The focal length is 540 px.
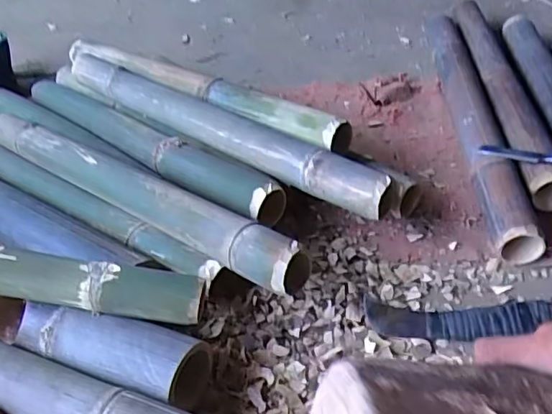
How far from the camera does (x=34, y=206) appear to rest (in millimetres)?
720

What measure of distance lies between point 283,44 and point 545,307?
85.1 cm

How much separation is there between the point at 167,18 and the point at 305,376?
1.227 meters

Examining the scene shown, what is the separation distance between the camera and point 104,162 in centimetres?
73.3

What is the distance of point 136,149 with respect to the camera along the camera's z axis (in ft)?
2.661

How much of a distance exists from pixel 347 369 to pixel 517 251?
42.5cm

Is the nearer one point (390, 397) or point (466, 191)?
point (390, 397)

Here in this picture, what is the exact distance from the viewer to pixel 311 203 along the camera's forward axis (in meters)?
0.751

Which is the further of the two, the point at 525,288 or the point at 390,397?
the point at 525,288

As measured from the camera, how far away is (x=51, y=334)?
1.818 feet

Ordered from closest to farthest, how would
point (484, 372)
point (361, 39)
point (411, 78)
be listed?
point (484, 372) → point (411, 78) → point (361, 39)

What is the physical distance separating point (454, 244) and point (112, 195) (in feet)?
1.456

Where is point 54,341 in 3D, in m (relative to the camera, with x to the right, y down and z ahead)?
(-0.227, 0.137, 0.551)

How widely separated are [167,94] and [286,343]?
46.1 cm

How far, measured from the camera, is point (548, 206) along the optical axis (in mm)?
688

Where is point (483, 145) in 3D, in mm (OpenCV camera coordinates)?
(282, -83, 730)

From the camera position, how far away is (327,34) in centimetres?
123.6

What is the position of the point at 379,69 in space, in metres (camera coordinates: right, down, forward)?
(0.222, -0.294, 1.147)

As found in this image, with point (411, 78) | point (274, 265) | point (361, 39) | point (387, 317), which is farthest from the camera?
point (361, 39)

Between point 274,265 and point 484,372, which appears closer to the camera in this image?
point 484,372

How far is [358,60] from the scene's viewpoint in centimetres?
115.3

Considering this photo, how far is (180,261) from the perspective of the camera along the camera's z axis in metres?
0.649

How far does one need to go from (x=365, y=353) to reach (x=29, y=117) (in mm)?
720
